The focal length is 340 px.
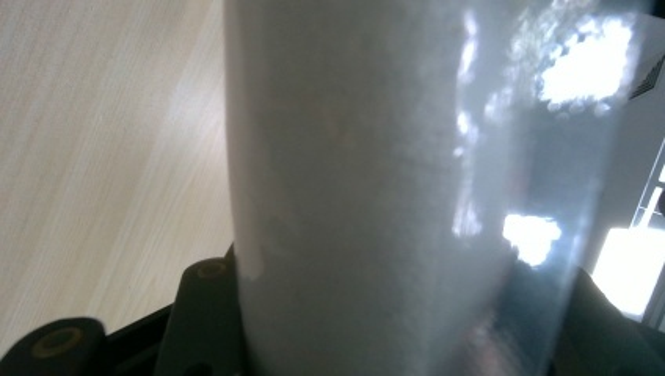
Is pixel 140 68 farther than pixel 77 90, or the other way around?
pixel 140 68

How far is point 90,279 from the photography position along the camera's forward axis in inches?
8.54

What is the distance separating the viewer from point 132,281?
260 millimetres

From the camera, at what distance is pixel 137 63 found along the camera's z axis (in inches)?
7.57

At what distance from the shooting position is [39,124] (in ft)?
0.504

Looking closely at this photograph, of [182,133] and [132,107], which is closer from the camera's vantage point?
[132,107]

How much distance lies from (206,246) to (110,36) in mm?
237

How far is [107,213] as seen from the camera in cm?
21.1

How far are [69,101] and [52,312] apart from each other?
4.98 inches

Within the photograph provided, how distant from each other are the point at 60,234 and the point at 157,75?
106 millimetres

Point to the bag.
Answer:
(377, 195)

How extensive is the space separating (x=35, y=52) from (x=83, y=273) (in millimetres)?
133

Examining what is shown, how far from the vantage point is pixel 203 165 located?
0.978 ft

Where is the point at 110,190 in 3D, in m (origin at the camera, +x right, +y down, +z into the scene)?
(-0.135, 0.002, 0.207)

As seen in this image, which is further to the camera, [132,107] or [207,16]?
[207,16]

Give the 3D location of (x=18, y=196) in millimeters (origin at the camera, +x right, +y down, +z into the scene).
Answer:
(-145, 4, 156)

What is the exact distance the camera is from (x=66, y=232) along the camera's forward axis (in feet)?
0.614

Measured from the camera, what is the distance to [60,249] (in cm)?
18.8
